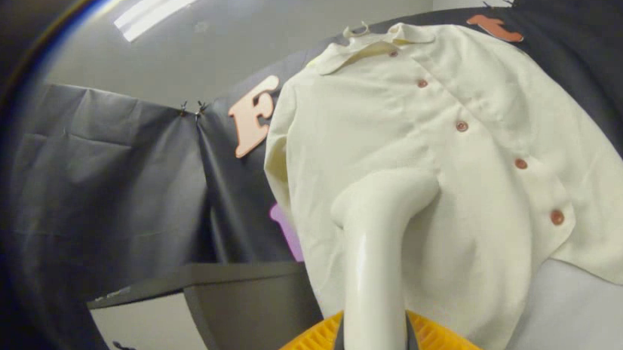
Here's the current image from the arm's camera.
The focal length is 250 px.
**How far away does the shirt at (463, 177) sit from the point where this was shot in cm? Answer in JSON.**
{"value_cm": 21}

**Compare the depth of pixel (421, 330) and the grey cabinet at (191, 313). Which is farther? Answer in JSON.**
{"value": "grey cabinet at (191, 313)"}

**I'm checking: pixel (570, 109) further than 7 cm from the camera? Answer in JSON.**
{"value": true}

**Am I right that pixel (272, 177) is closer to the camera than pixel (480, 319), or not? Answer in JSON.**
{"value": false}

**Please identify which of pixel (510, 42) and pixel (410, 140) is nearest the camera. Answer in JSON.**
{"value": "pixel (410, 140)"}

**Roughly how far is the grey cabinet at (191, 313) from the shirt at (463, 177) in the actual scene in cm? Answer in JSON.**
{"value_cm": 27}

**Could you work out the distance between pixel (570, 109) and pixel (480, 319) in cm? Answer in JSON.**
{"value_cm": 31}

